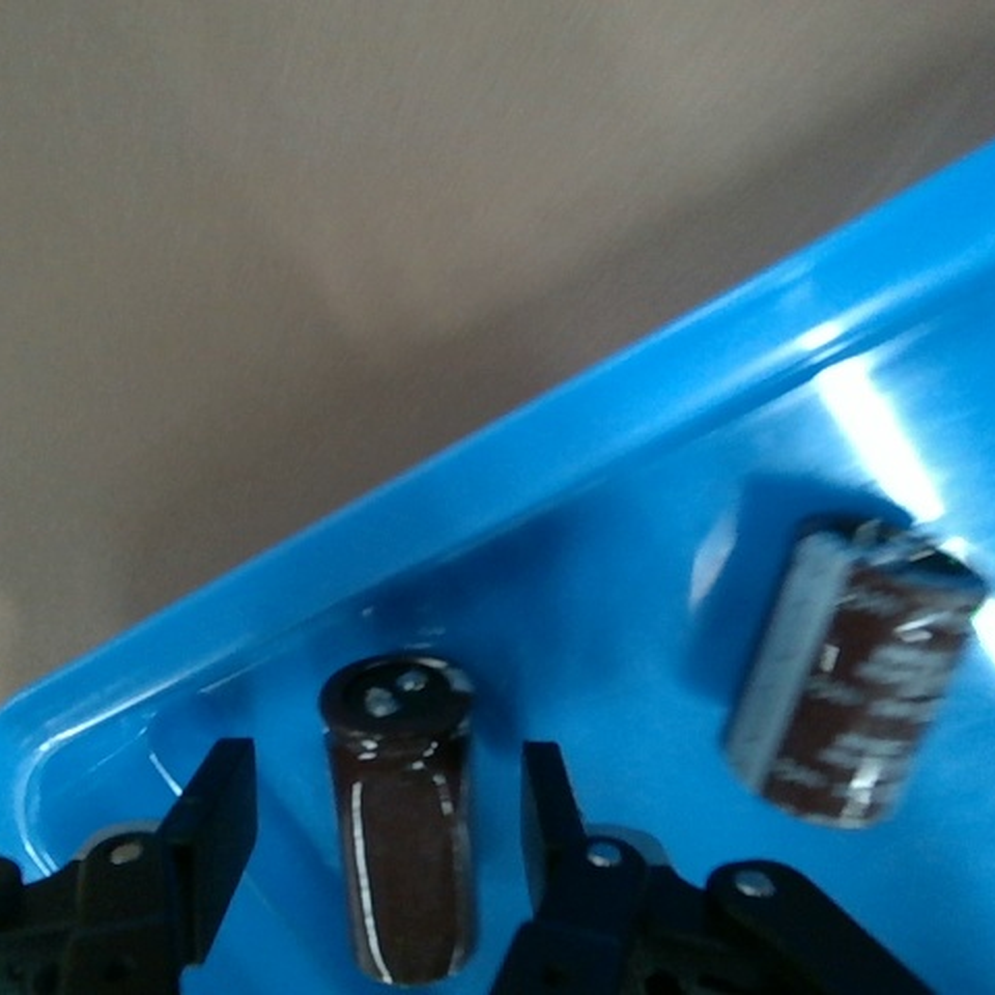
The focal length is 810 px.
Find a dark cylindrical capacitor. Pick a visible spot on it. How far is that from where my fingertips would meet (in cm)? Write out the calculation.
Where the fingertips would meet: pixel (385, 810), depth ≈ 16.4 cm
Dark cylindrical capacitor: pixel (869, 627), depth ≈ 12.1 cm
Ahead = object depth - fingertip depth = 12.1 - 16.4 = -4.3 cm
Right of the fingertips ≈ 7.6 cm
Down from the fingertips ≈ -4.4 cm
Distance = sqrt(ahead^2 + right^2 + down^2) = sqrt((-4.3)^2 + 7.6^2 + (-4.4)^2) = 9.8 cm
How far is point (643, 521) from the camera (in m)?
0.14
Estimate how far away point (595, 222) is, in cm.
13.4
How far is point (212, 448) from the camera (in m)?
0.16
